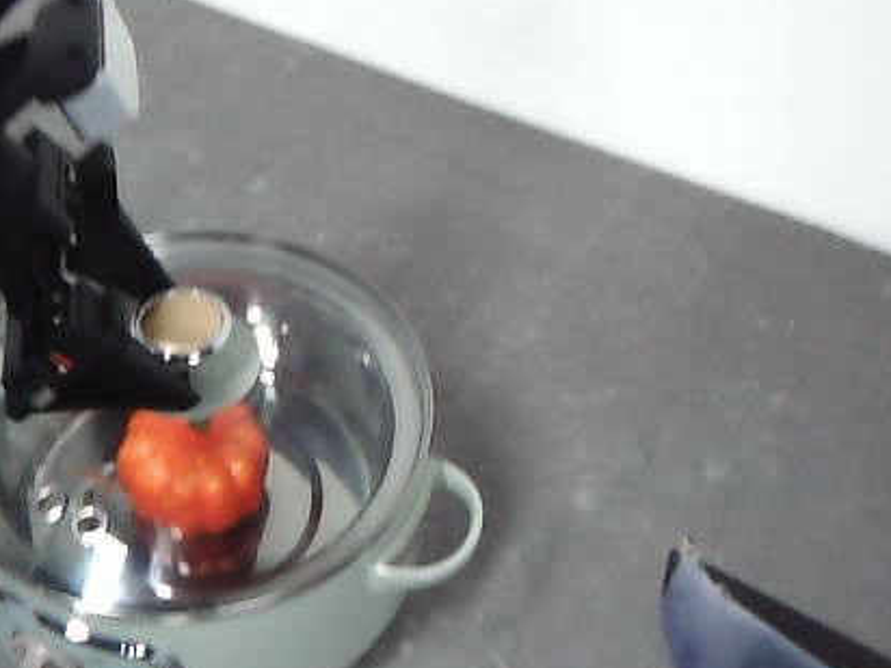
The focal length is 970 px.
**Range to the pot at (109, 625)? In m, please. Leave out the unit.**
0.414

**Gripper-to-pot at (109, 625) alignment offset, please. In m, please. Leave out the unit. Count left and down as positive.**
0.091, 0.172

